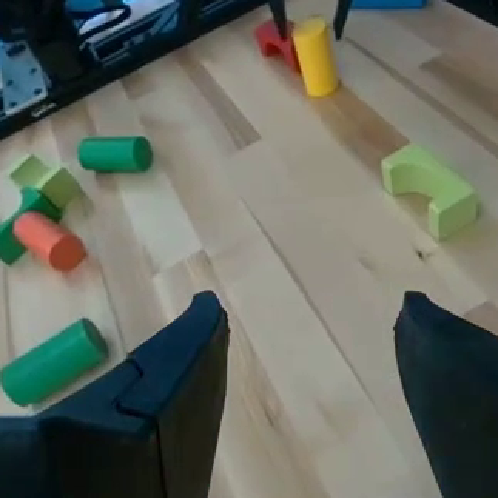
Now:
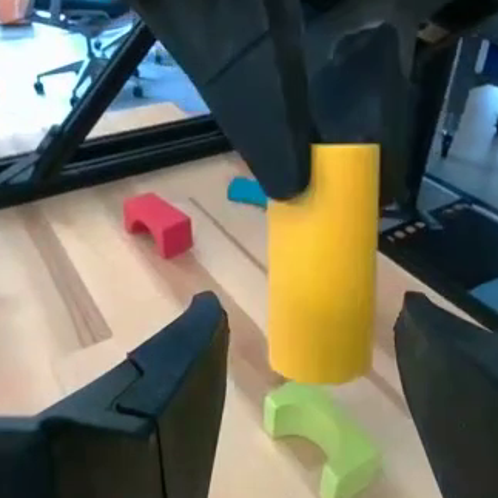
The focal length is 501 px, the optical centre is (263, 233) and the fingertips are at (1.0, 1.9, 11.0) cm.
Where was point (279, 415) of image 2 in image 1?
[394, 175]
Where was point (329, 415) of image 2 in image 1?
[434, 168]
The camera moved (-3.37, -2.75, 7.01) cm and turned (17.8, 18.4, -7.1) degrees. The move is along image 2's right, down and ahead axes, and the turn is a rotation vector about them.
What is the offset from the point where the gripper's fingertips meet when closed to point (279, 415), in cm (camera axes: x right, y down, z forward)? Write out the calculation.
In image 1: (394, 175)
Lens distortion: small
With the camera's turn undone = (394, 175) rotated by (-17.8, -18.4, 7.1) degrees = (226, 339)
Parallax in y = 339 - 415 = -76 px
Pixels from centre = 339 - 233 = 106 px
Depth = (focal length * move down - pixels from centre * move ahead) / parallax = (501 * (-2.75) - 106 * 7.01) / (-76) = (-1377.75 - 743.06) / (-76) = -2120.81 / (-76) = 27.9 cm
Right of the camera = (x - centre x) * depth / focal length = (279 - 263) * 27.9 / 501 = 0.9 cm
Down from the camera = (y - centre y) * depth / focal length = (415 - 233) * 27.9 / 501 = 10.1 cm
Offset = (right, down, depth) - fingertips = (0.9, 10.1, 27.9) - (1.0, 1.9, 11.0) = (-0.1, 8.2, 16.9) cm
Between the fingers? no
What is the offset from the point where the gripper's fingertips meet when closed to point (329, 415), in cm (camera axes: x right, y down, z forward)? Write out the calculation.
In image 1: (434, 168)
Lens distortion: small
With the camera's turn undone = (434, 168) rotated by (-17.8, -18.4, 7.1) degrees = (264, 336)
Parallax in y = 336 - 415 = -79 px
Pixels from centre = 336 - 233 = 103 px
Depth = (focal length * move down - pixels from centre * move ahead) / parallax = (501 * (-2.75) - 103 * 7.01) / (-79) = (-1377.75 - 722.03) / (-79) = -2099.78 / (-79) = 26.6 cm
Right of the camera = (x - centre x) * depth / focal length = (329 - 263) * 26.6 / 501 = 3.5 cm
Down from the camera = (y - centre y) * depth / focal length = (415 - 233) * 26.6 / 501 = 9.7 cm
Offset = (right, down, depth) - fingertips = (3.5, 9.7, 26.6) - (1.0, 1.9, 11.0) = (2.5, 7.8, 15.6) cm
Between the fingers? no
